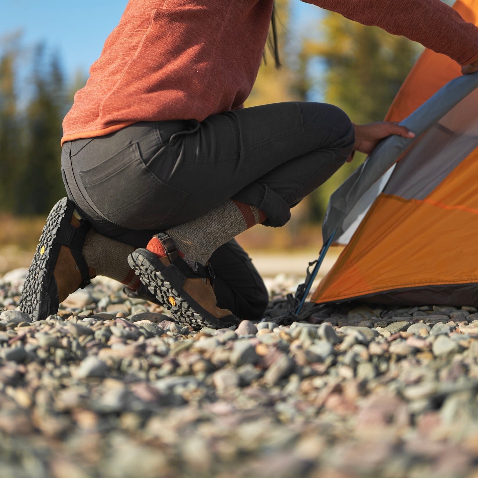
Q: Which one's nearer, the lugged rubber outsole @ (40, 266) or the river rock @ (91, 368)?
A: the river rock
Q: Would you say the wool sock @ (210, 231) lies more than 0.69 meters from where the camera is? Reply YES or NO.
A: YES
Q: Which object has the greater depth, the spot at (436, 206) or the leather sandal @ (47, 257)?
A: the spot at (436, 206)
Q: Taking depth into account, what's the distance between the wool sock @ (210, 231) and the river rock @ (91, 368)? No need to be exact.
A: approximately 0.4 meters
